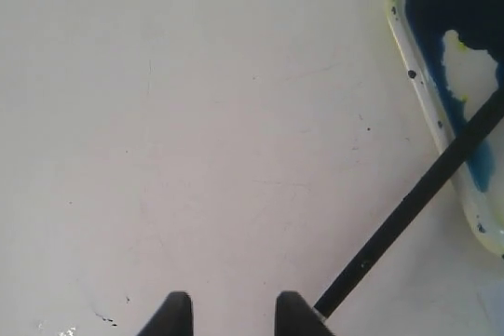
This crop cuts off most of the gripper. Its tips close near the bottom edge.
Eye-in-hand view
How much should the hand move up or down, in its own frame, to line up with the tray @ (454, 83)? Up 4.1cm.
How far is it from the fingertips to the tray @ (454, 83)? Approx. 23.8cm.
